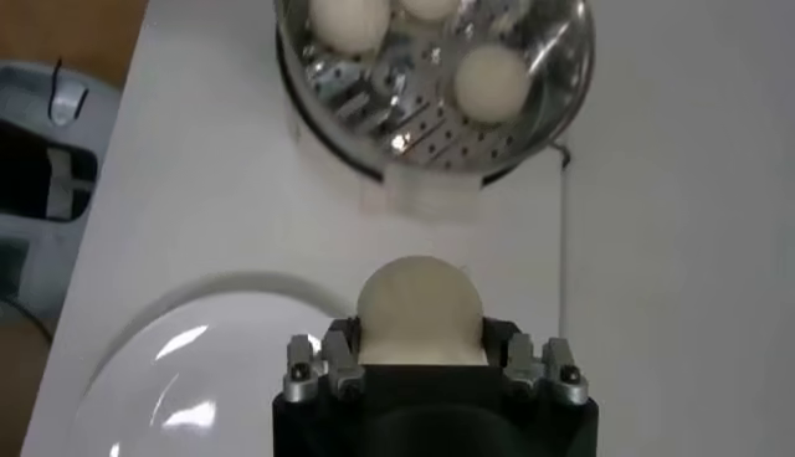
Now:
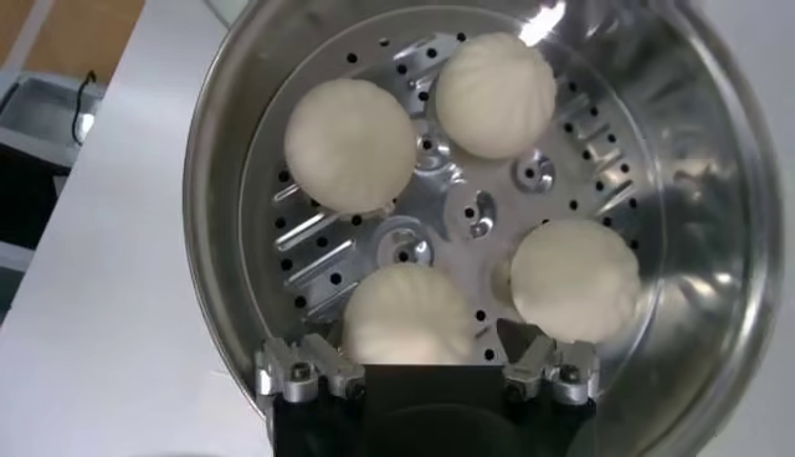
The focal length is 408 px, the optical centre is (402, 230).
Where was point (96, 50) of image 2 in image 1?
[51, 44]
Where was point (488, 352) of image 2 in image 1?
[448, 135]
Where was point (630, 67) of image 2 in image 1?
out of view
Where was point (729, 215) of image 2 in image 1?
[569, 27]
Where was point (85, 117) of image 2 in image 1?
[60, 99]
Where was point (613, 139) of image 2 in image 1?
[507, 7]
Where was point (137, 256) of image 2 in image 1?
[186, 140]
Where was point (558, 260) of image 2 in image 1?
[480, 62]
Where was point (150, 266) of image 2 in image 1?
[198, 146]
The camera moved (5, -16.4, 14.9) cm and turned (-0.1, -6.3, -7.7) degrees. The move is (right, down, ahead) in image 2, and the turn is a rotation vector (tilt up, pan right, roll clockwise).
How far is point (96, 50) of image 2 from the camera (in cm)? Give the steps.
In image 1: (51, 44)
Lens distortion: small
Corrected for the turn = (51, 44) rotated by (0.1, 6.3, 7.7) degrees = (147, 19)
Shift in x = 147 - 96 = 51 px
Pixels from centre = 147 - 402 = -255 px
Depth = (focal length * move right - pixels from centre * move ahead) / shift = (408 * 5 - (-255) * 14.9) / 51 = (2040 - (-3799.5)) / 51 = 5839.5 / 51 = 114.5 cm
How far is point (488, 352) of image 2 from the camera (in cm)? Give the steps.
In image 1: (448, 135)
Lens distortion: small
Corrected for the turn = (448, 135) rotated by (0.1, 6.3, 7.7) degrees = (507, 143)
Shift in y = 143 - 352 = -209 px
Pixels from centre = 143 - 230 = -87 px
Depth = (focal length * move down - pixels from centre * move ahead) / shift = (408 * (-16.4) - (-87) * 14.9) / (-209) = (-6691.2 - (-1296.3)) / (-209) = -5394.9 / (-209) = 25.8 cm
